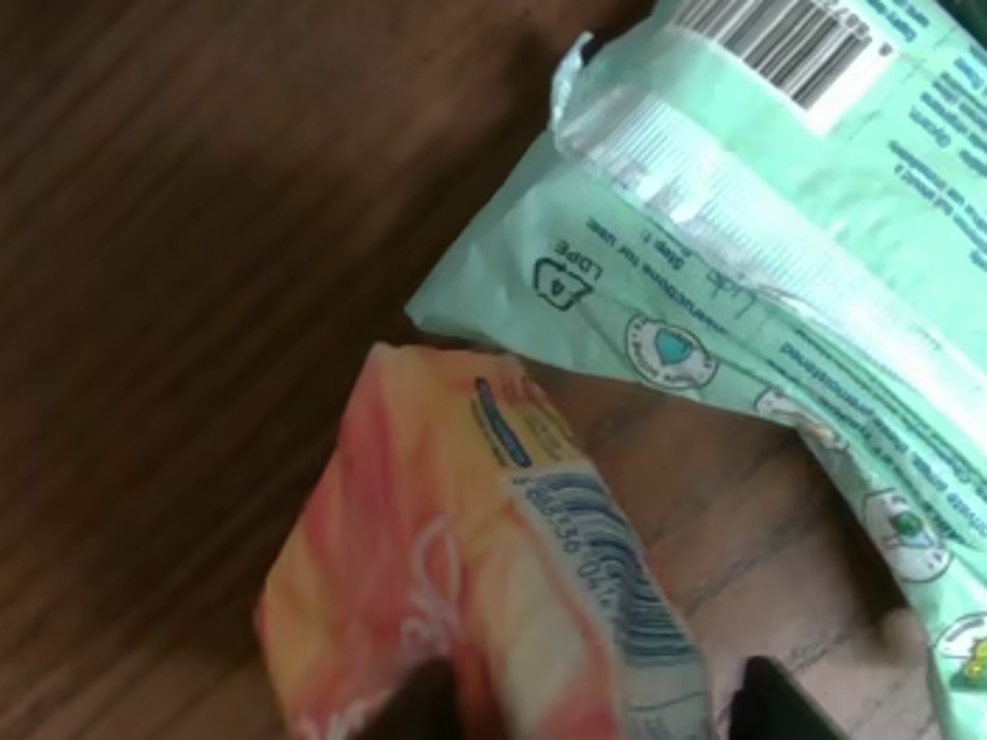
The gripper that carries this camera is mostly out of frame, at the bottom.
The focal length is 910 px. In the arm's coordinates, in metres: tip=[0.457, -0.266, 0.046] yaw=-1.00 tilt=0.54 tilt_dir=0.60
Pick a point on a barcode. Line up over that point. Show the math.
Barcode: at (758, 9)
Going straight down, the gripper lands at: (577, 710)
Offset right in the image ≈ 0.022 m
Offset up in the image ≈ 0.082 m
Image right, in the arm's axes = (cos(yaw), sin(yaw)) = (cos(-1.00), sin(-1.00)) = (0.540, -0.841)
Image up, in the arm's axes = (-sin(yaw), cos(yaw)) = (0.841, 0.540)
Move = offset right × image right + offset up × image up = 0.022 × (0.540, -0.841) + 0.082 × (0.841, 0.540) = (0.081, 0.026) m
Goal = tip + move = (0.457, -0.266) + (0.081, 0.026) = (0.538, -0.240) m
Length of the move = √(0.081² + 0.026²) = 0.085 m
Already lined up (within 0.02 m)? 0.085 ≥ 0.02, so no
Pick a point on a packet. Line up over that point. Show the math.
Packet: at (808, 234)
Going straight down, the gripper lands at: (577, 710)
Offset right in the image ≈ 0.027 m
Offset up in the image ≈ 0.053 m
Image right, in the arm's axes = (cos(yaw), sin(yaw)) = (cos(-1.00), sin(-1.00)) = (0.540, -0.841)
Image up, in the arm's axes = (-sin(yaw), cos(yaw)) = (0.841, 0.540)
Move = offset right × image right + offset up × image up = 0.027 × (0.540, -0.841) + 0.053 × (0.841, 0.540) = (0.059, 0.006) m
Goal = tip + move = (0.457, -0.266) + (0.059, 0.006) = (0.516, -0.260) m
Length of the move = √(0.059² + 0.006²) = 0.059 m
Already lined up (within 0.02 m)? 0.059 ≥ 0.02, so no
